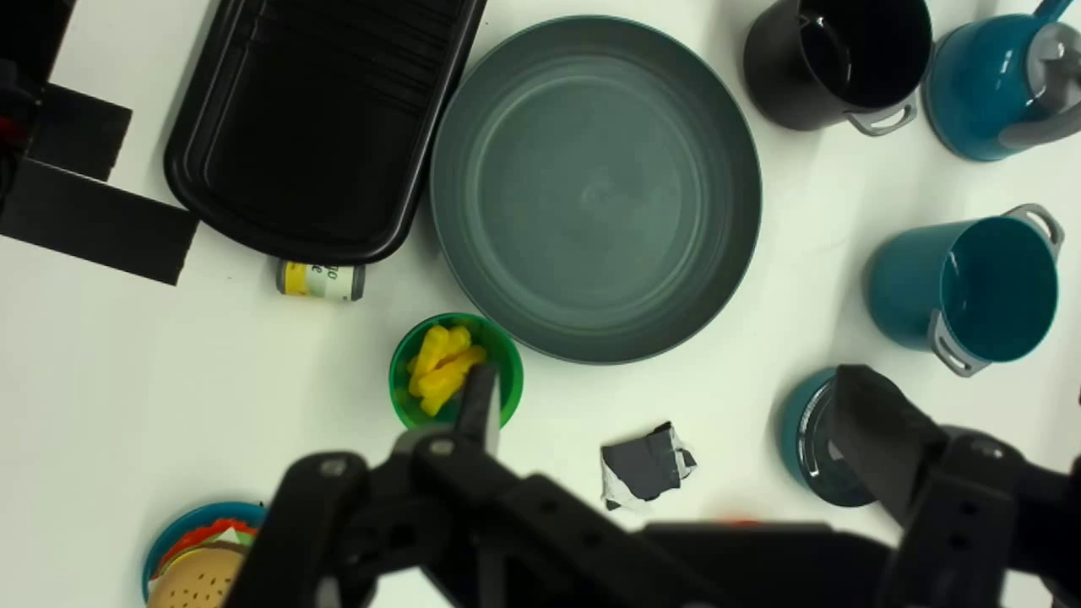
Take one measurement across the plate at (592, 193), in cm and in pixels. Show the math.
Actual size ≈ 25.1 cm
Opposite edges: (430, 190), (761, 190)
Apparent size = 761 - 430 = 331 px
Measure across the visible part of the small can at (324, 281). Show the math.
Actual size ≈ 5.5 cm
Opposite edges: (275, 278), (363, 284)
Apparent size = sqrt((363 - 275)^2 + (284 - 278)^2) = 88 px
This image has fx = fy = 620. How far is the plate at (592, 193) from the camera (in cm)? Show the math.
Depth = focal length * actual size / apparent size = 620 * 25.1 / 331 = 47.0 cm
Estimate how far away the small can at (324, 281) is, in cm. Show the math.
Depth = focal length * actual size / apparent size = 620 * 5.5 / 88 = 38.8 cm
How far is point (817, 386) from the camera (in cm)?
50.2
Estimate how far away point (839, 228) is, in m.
0.537
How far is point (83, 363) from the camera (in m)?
0.395
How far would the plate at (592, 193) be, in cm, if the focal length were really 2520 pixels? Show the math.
Depth = focal length * actual size / apparent size = 2520 * 25.1 / 331 = 191.1 cm
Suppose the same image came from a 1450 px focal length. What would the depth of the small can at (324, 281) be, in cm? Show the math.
Depth = focal length * actual size / apparent size = 1450 * 5.5 / 88 = 90.6 cm
